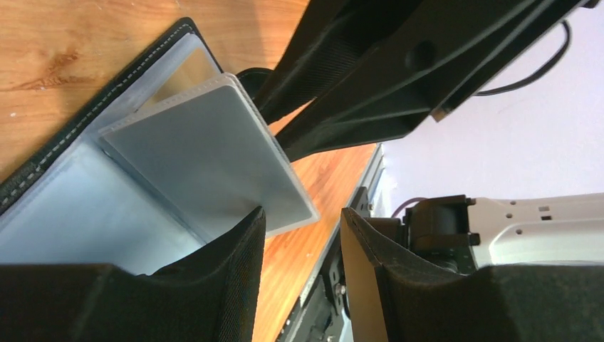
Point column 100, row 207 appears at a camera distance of 0.105m.
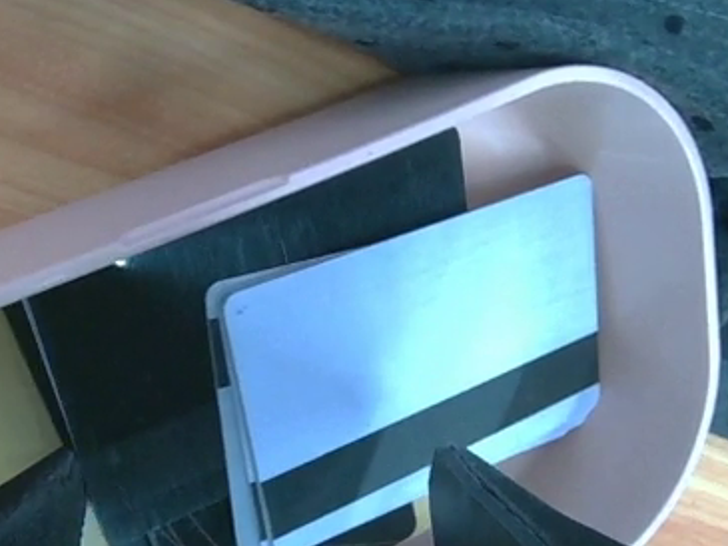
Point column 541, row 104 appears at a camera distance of 0.172m.
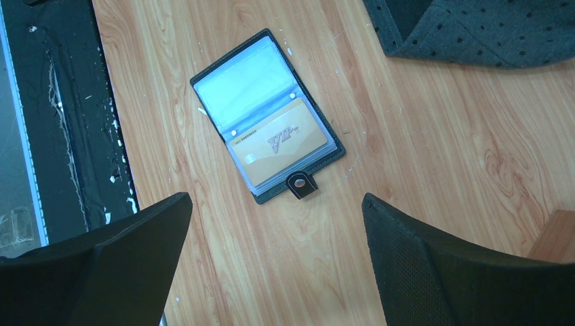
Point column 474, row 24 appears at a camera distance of 0.259m.
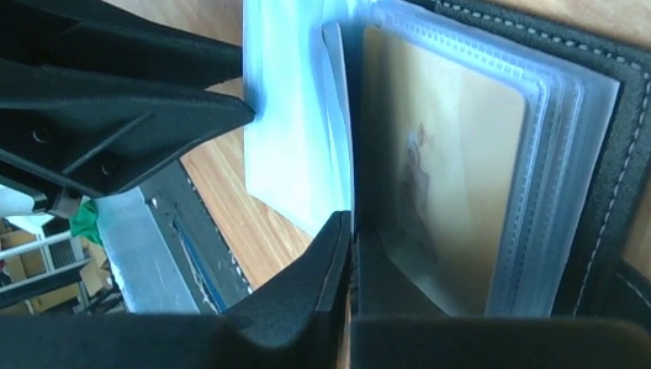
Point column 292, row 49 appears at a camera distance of 0.176m.
